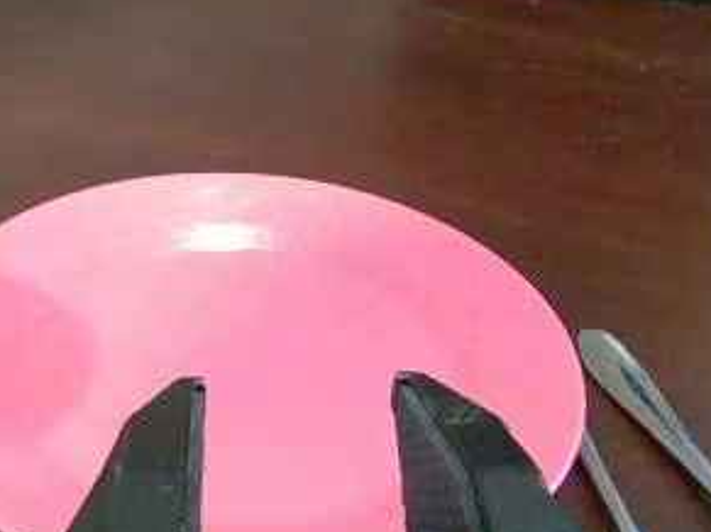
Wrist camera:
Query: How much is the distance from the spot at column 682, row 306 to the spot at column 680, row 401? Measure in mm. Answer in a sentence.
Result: distance from the spot at column 682, row 306 to the spot at column 680, row 401 is roughly 63 mm
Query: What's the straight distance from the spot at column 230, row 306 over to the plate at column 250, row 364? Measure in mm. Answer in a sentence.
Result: Taking depth into account, the spot at column 230, row 306 and the plate at column 250, row 364 are 33 mm apart.
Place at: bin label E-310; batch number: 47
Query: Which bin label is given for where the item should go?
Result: E-310
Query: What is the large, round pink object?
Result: A plate
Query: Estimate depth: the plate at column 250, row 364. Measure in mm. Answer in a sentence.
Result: Seen from the camera, the plate at column 250, row 364 lies at a depth of 341 mm.
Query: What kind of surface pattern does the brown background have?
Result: Dark wood grain
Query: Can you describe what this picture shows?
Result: A gripper's two dark jaws are over a pink plate on a dark brown wooden table, with metal cutlery to the right.
